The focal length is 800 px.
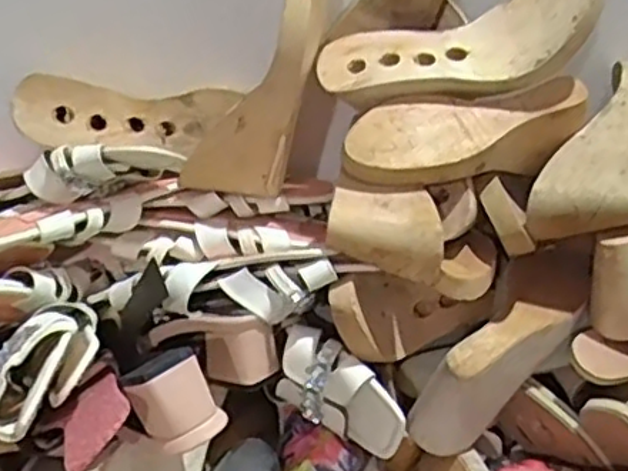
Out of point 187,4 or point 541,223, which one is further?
point 187,4

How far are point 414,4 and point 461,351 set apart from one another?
298mm

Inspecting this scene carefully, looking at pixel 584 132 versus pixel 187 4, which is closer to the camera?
pixel 584 132

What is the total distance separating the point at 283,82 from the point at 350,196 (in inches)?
4.19

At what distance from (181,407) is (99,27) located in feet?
1.358

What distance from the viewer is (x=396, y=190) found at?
0.663 m

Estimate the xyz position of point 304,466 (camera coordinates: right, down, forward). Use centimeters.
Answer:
(-0.8, 19.7, 67.3)

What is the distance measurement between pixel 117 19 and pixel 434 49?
322 millimetres

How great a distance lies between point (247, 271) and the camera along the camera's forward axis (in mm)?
649

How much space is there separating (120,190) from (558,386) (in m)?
0.445

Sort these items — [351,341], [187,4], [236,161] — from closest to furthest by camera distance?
1. [351,341]
2. [236,161]
3. [187,4]

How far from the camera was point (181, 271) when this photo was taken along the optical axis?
669 mm

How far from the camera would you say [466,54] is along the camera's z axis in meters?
0.670

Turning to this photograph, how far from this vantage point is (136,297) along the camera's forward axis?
0.663m

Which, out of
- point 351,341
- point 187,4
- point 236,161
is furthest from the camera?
point 187,4

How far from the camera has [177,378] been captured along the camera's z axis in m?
0.566

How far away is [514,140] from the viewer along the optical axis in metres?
0.653

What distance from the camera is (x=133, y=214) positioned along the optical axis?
716mm

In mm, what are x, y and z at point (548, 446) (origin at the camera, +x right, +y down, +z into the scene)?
(213, 191, 704)

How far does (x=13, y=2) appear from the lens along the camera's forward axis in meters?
0.790

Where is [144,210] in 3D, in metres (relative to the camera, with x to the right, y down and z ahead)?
(-0.154, -0.022, 0.740)

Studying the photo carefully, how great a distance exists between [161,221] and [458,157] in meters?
0.277

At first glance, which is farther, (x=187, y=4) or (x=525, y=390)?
(x=187, y=4)
